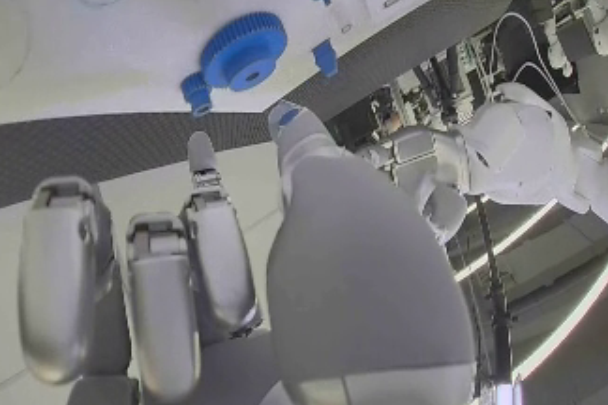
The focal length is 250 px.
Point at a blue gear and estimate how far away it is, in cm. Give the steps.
Location: (241, 55)
Endpoints: (203, 73), (284, 33)
Size in pixels = sqrt((284 - 203)^2 + (73 - 33)^2) = 90 px
Physical size: about 5.4 cm
Distance from the camera = focal length * physical size / size in pixels = 250 * 5.4 / 90 = 15.0 cm
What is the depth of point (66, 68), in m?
0.093
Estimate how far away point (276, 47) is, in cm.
15.8
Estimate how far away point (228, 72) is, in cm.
15.2
